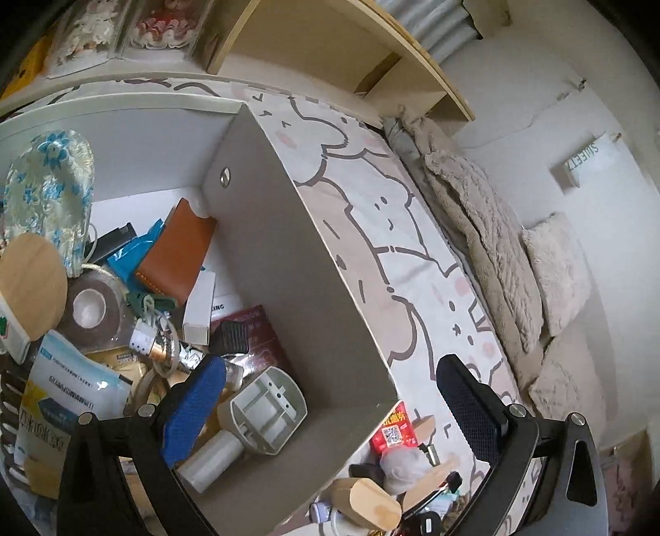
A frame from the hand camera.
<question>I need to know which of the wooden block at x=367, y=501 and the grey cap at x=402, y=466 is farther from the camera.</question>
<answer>grey cap</answer>
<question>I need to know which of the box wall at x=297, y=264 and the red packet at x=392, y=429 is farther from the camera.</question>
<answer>red packet</answer>
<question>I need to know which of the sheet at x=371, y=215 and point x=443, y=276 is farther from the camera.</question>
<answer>point x=443, y=276</answer>
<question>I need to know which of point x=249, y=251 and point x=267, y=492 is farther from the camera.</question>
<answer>point x=249, y=251</answer>
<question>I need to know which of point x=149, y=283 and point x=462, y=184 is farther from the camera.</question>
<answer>point x=462, y=184</answer>
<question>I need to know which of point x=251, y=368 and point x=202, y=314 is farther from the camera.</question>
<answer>point x=251, y=368</answer>
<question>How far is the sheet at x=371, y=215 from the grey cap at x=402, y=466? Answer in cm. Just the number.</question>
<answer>40.1</answer>
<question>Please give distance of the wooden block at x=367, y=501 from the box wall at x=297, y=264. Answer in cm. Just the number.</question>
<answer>22.0</answer>
